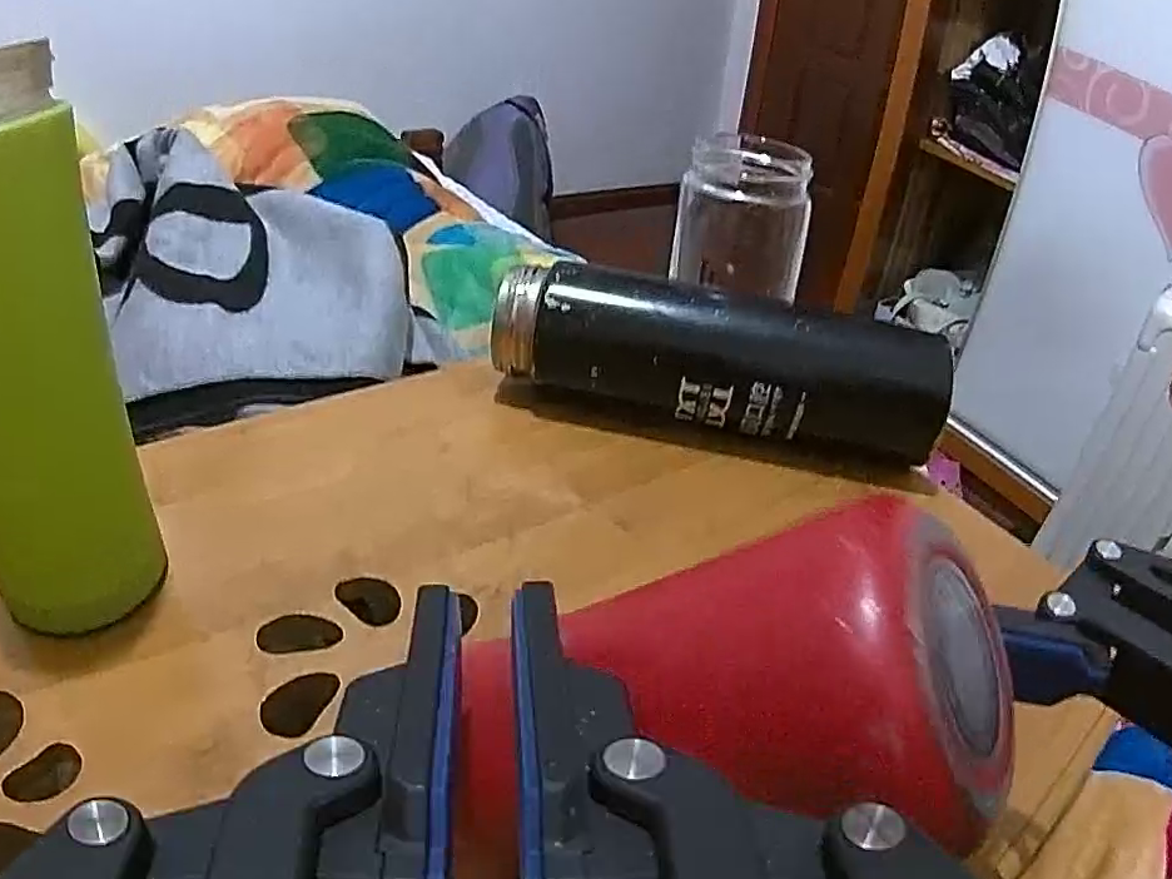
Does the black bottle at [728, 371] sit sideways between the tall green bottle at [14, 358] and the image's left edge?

no

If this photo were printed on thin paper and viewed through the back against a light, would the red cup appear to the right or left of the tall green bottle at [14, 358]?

left

